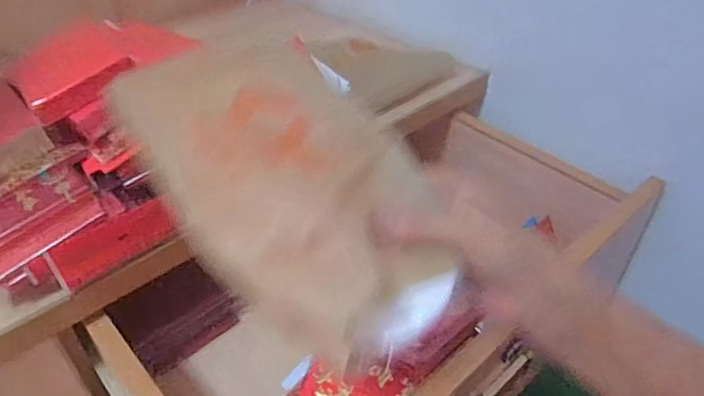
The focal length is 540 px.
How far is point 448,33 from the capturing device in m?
0.698

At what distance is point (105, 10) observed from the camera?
768mm

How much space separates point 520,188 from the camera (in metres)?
0.616

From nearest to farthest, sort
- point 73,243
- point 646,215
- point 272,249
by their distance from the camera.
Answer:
point 272,249 < point 73,243 < point 646,215

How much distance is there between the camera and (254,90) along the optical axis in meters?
0.328

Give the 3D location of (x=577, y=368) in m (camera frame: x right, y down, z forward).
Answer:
(0.129, 0.097, 0.310)

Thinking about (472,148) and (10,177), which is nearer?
(10,177)

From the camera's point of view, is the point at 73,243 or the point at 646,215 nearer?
the point at 73,243

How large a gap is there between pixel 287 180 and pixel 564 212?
0.395 m

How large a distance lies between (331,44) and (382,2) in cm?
16.5

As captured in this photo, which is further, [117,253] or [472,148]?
[472,148]

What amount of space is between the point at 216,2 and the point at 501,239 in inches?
28.64

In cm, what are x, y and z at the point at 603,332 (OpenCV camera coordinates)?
(13.6, 7.2, 29.2)

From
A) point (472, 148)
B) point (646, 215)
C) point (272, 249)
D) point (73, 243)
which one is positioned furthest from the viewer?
point (472, 148)

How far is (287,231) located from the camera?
0.272m

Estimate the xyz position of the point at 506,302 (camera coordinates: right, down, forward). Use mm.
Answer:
(87, 59, 306)

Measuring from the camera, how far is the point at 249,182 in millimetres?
284

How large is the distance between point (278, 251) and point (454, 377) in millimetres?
182

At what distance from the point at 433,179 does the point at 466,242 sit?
15.98 inches

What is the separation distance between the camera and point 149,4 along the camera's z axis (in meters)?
0.802

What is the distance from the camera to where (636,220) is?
58.7cm

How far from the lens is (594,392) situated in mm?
314

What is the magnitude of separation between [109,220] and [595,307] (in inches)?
12.86
